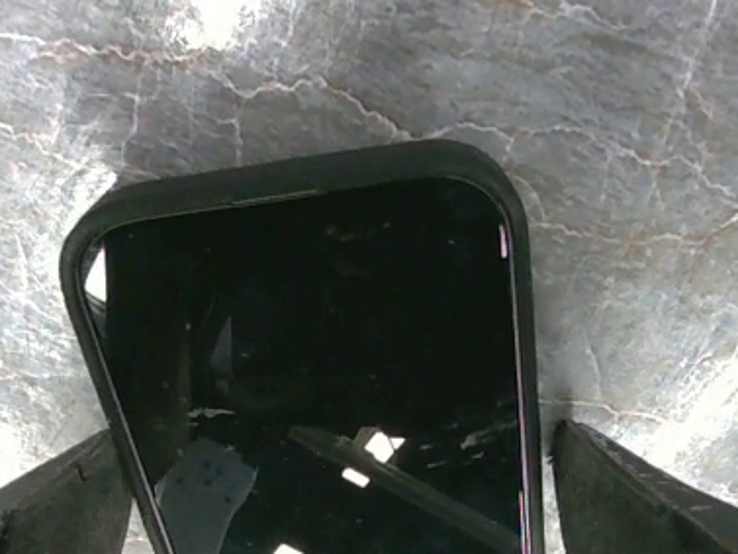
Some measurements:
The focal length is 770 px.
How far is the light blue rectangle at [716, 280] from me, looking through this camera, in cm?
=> No light blue rectangle in view, so I can't say.
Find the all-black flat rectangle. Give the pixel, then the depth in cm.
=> [322, 464], 13.5 cm
